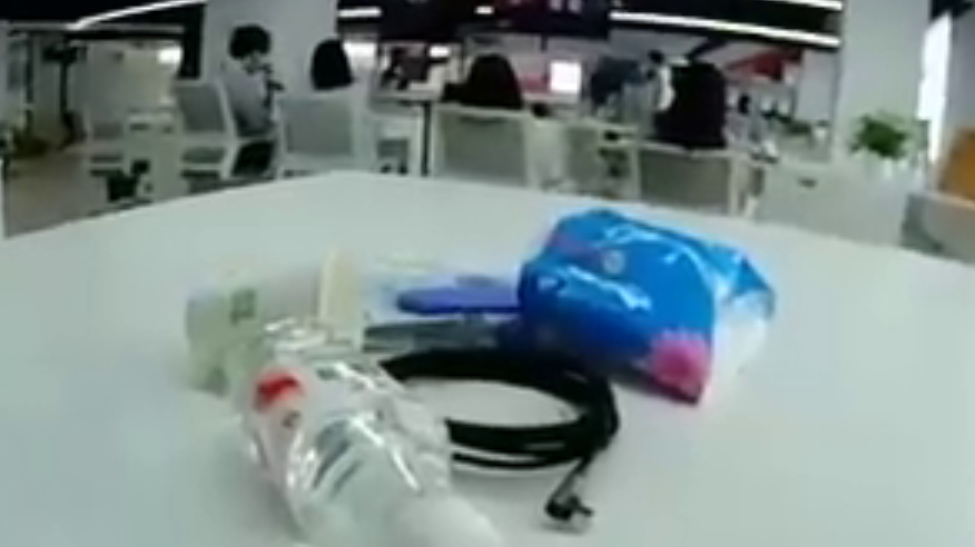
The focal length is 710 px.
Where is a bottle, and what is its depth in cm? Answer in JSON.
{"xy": [355, 458], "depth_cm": 22.3}
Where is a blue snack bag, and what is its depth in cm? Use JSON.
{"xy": [659, 301], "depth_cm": 40.7}
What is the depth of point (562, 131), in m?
3.263
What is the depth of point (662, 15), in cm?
549.6
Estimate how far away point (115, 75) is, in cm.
497.5
